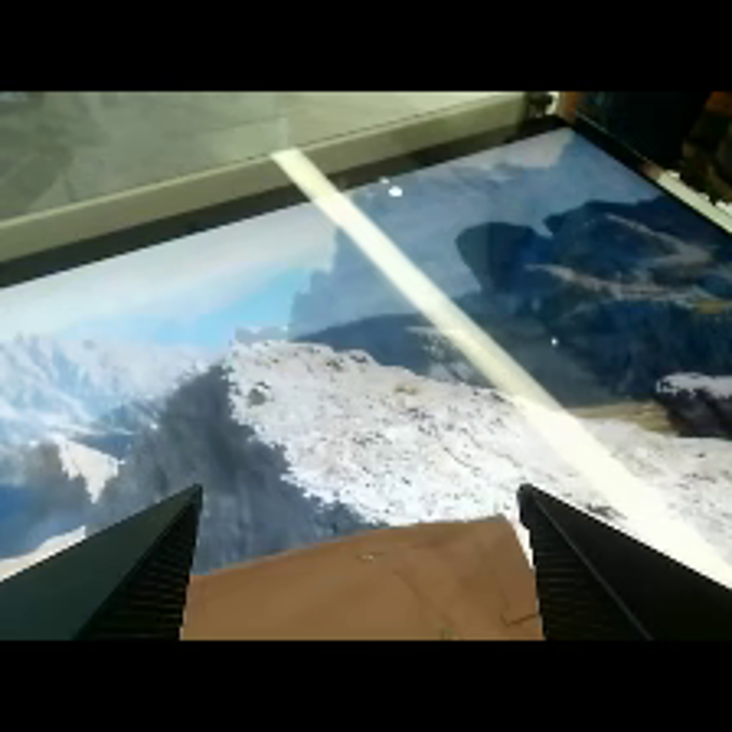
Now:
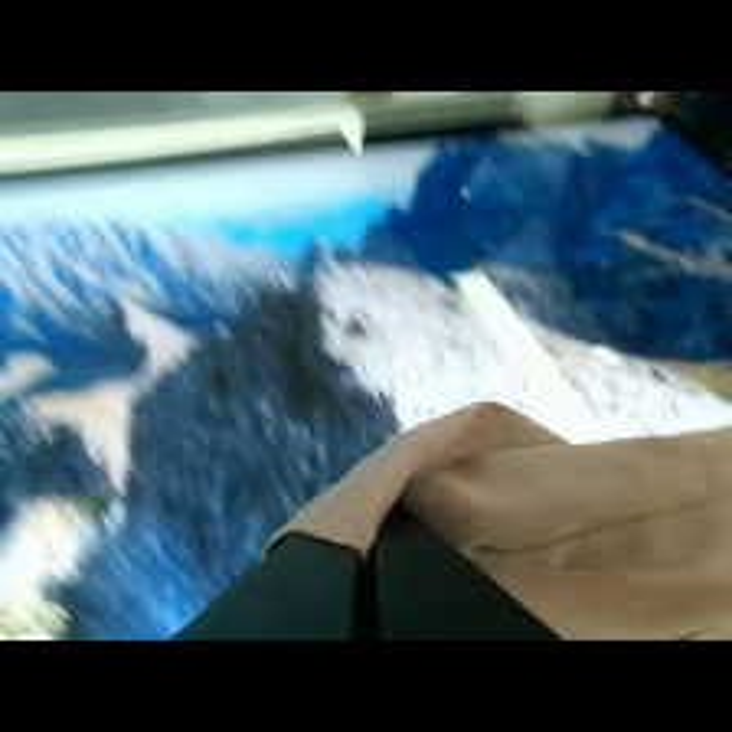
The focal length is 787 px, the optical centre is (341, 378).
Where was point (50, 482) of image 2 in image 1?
out of view
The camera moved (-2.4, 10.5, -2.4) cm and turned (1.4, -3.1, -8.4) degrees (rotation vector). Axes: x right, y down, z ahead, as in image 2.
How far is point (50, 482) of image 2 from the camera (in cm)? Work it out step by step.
Same point in image 1: out of view, so can't triangulate
Estimated depth ≈ 61.2 cm
